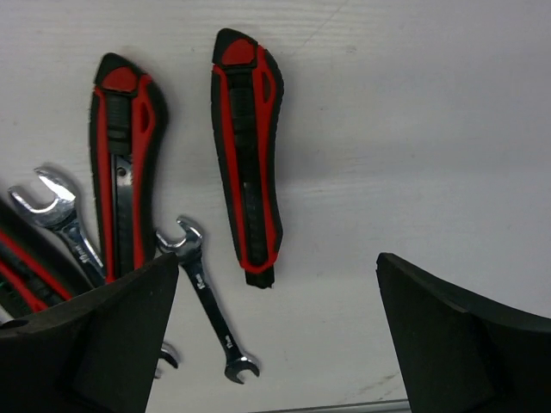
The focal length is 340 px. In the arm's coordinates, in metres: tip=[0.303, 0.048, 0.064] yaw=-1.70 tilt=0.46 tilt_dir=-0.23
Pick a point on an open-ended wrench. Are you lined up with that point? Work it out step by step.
Open-ended wrench: pixel (188, 249)
Spot straight below the gripper: (270, 207)
Error right in the picture ≈ -0.057 m
Error up in the picture ≈ -0.035 m
Picture right, in the arm's axes = (cos(yaw), sin(yaw)) = (cos(-1.70), sin(-1.70)) = (-0.129, -0.992)
Picture up, in the arm's axes = (-sin(yaw), cos(yaw)) = (0.992, -0.129)
Move = error right · picture right + error up · picture up = -0.057 · (-0.129, -0.992) + (-0.035) · (0.992, -0.129) = (-0.027, 0.061) m
New position = tip + move = (0.303, 0.048) + (-0.027, 0.061) = (0.276, 0.109) m
Length of the move = √((-0.027)² + 0.061²) = 0.067 m
Lined up (within 0.02 m)? 0.067 ≥ 0.02, so no
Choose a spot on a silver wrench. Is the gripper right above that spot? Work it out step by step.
Silver wrench: pixel (58, 217)
Spot straight below the gripper: (270, 207)
Error right in the picture ≈ -0.137 m
Error up in the picture ≈ -0.008 m
Picture right, in the arm's axes = (cos(yaw), sin(yaw)) = (cos(-1.70), sin(-1.70)) = (-0.129, -0.992)
Picture up, in the arm's axes = (-sin(yaw), cos(yaw)) = (0.992, -0.129)
Move = error right · picture right + error up · picture up = -0.137 · (-0.129, -0.992) + (-0.008) · (0.992, -0.129) = (0.010, 0.137) m
New position = tip + move = (0.303, 0.048) + (0.010, 0.137) = (0.313, 0.185) m
Length of the move = √(0.010² + 0.137²) = 0.137 m
Lined up (within 0.02 m)? 0.137 ≥ 0.02, so no
